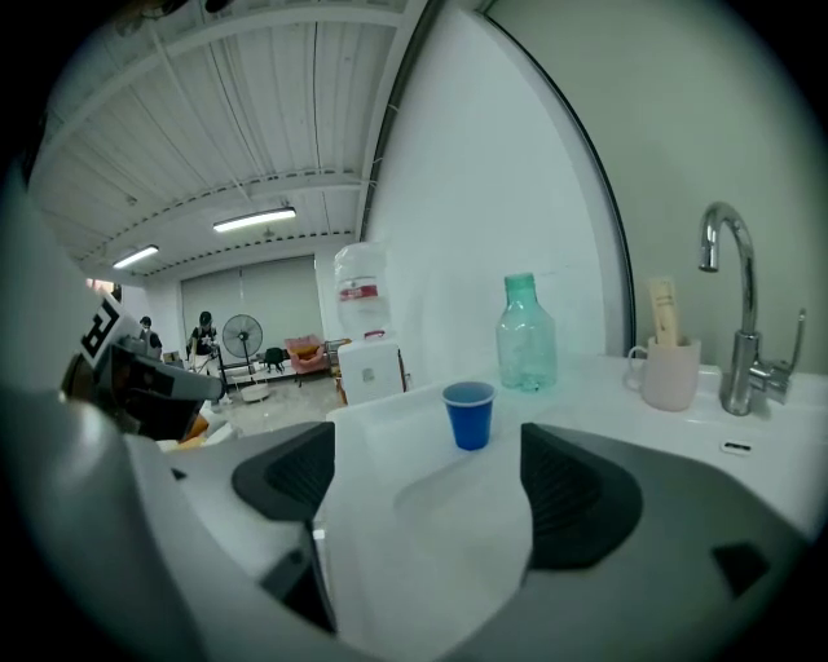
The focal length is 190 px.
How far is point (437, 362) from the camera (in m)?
1.15
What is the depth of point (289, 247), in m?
3.57
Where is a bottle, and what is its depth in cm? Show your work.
Position in the image: (525, 335)
Endpoints: (495, 334), (554, 330)
Apparent size = sqrt((554 - 495)^2 + (334 - 330)^2) = 59 px
Real size: about 11.9 cm
Distance from the camera = focal length * real size / apparent size = 190 * 11.9 / 59 = 38.3 cm
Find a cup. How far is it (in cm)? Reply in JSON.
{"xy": [467, 415], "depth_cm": 22.0}
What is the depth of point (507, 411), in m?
0.31
